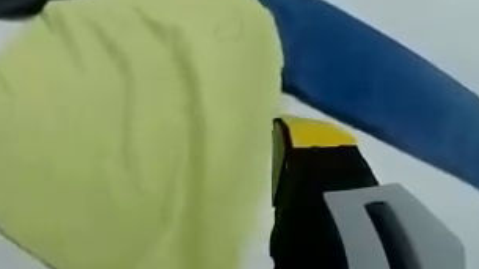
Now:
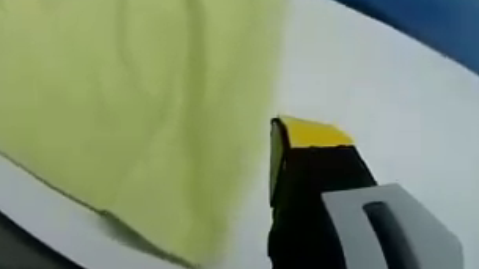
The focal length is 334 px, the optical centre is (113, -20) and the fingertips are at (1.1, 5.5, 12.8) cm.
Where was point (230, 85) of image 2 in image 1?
[226, 196]
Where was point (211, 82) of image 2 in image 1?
[209, 191]
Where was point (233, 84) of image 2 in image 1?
[229, 194]
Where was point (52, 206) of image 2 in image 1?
out of view
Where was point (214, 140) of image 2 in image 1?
[210, 240]
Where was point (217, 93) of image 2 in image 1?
[214, 202]
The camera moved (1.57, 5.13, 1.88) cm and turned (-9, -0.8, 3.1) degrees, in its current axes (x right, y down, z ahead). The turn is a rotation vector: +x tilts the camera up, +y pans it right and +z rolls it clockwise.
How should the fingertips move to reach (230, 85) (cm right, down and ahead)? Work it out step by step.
Match in image 1: (226, 196)
Lens distortion: too large to triangulate
Estimated depth ≈ 19.3 cm
Right of the camera ≈ 7.4 cm
Down from the camera ≈ 6.6 cm
Offset = (right, down, depth) − fingertips = (7.4, 6.6, 19.3) − (1.1, 5.5, 12.8) = (6.3, 1.1, 6.5) cm
Between the fingers? no
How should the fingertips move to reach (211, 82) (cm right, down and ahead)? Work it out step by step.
Match in image 1: (209, 191)
Lens distortion: too large to triangulate
Estimated depth ≈ 20.0 cm
Right of the camera ≈ 6.3 cm
Down from the camera ≈ 6.6 cm
Offset = (right, down, depth) − fingertips = (6.3, 6.6, 20.0) − (1.1, 5.5, 12.8) = (5.2, 1.1, 7.2) cm
Between the fingers? no
